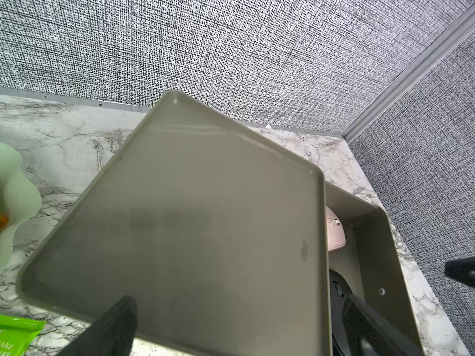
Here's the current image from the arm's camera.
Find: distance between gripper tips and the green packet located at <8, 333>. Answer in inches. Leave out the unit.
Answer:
11.5
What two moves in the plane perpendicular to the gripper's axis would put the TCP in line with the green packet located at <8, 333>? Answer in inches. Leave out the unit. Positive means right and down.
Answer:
(-9.5, 5.8)
